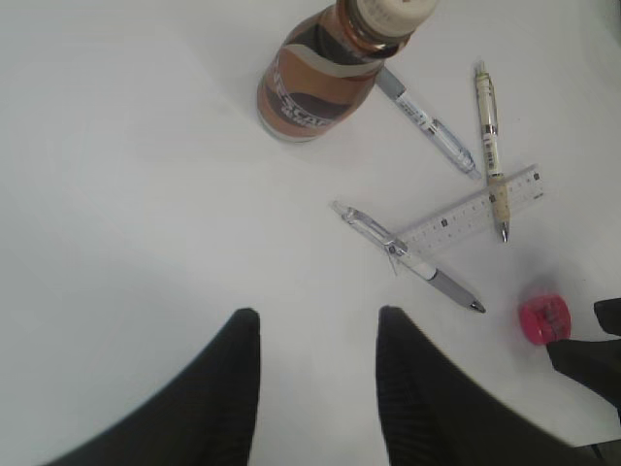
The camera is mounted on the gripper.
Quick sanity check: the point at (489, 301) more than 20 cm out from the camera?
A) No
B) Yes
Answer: B) Yes
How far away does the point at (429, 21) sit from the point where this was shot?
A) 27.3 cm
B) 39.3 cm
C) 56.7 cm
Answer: B) 39.3 cm
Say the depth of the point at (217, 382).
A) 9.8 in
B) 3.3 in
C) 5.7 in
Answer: B) 3.3 in
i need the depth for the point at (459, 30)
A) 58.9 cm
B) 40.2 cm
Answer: B) 40.2 cm
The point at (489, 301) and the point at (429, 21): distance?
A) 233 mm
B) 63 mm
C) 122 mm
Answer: A) 233 mm
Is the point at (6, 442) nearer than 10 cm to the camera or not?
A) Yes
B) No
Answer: B) No
